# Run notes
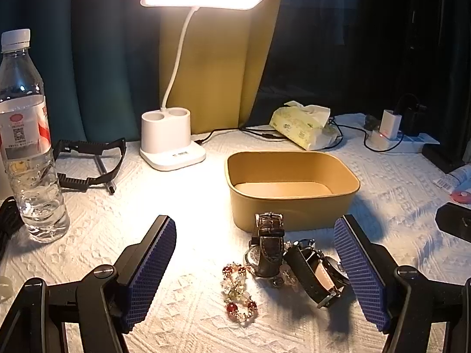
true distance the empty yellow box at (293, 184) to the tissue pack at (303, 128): 0.148 m.
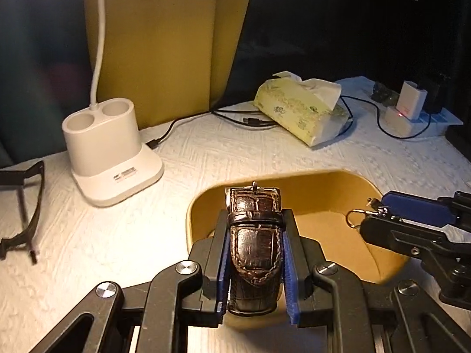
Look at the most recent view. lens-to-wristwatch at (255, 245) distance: 0.098 m.
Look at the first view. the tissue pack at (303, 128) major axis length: 0.131 m.
